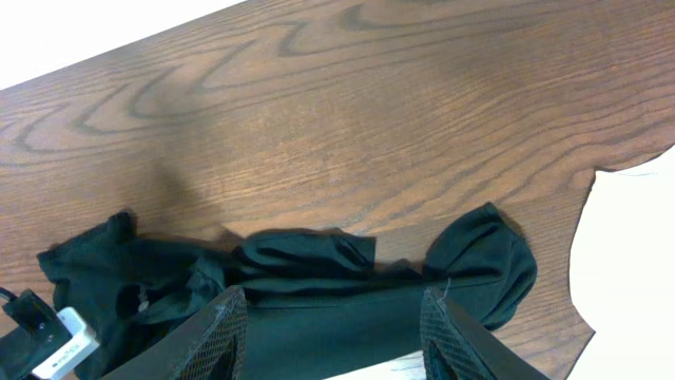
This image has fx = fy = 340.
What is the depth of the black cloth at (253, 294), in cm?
38.3
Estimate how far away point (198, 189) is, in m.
0.451
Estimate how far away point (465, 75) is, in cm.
39.5
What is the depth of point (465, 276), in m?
0.358
